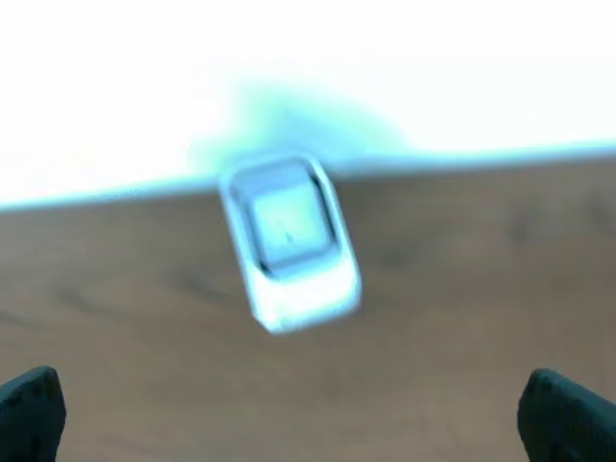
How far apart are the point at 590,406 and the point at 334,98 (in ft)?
1.200

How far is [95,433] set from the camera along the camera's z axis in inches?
16.07

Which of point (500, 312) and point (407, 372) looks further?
point (500, 312)

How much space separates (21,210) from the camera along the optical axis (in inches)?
19.62

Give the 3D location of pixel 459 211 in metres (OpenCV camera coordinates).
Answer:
(0.166, -0.022, 0.539)

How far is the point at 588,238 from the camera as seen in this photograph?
1.748 ft

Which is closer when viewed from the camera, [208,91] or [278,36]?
[278,36]

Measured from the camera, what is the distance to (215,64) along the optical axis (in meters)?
0.364

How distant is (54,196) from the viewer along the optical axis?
1.587 ft

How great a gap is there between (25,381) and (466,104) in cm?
43.6

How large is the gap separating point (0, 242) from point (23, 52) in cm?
24.1

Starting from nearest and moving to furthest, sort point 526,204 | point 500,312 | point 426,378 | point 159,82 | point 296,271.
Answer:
point 159,82
point 296,271
point 426,378
point 500,312
point 526,204

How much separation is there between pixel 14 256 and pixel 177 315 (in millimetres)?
186

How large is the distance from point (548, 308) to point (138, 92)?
0.434 meters

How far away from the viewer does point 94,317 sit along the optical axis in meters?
0.457

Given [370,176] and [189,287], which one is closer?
[189,287]

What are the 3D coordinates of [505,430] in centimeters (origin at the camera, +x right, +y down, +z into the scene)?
(17.3, 17.4, 43.0)

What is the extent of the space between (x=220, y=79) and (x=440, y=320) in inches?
11.92

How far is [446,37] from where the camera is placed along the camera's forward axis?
37.3 cm

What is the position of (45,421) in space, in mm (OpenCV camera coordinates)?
(-50, 36, 89)

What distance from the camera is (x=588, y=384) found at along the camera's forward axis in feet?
1.492

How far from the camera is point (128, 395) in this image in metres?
0.425

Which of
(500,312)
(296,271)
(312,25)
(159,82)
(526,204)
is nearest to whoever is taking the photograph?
(312,25)
